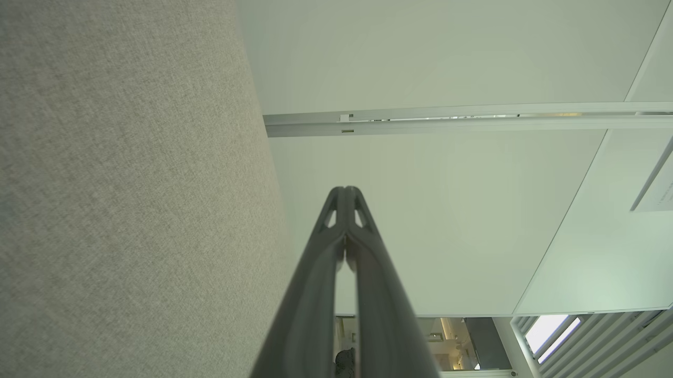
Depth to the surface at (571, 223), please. 772 millimeters
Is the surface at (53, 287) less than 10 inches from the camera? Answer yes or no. yes
